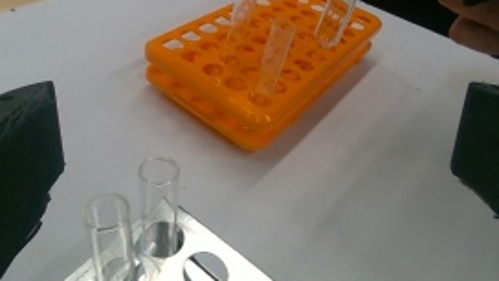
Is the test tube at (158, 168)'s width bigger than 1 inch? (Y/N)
N
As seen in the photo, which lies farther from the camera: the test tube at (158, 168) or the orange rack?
orange rack
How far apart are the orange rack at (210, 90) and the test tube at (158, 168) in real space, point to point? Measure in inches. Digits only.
5.8
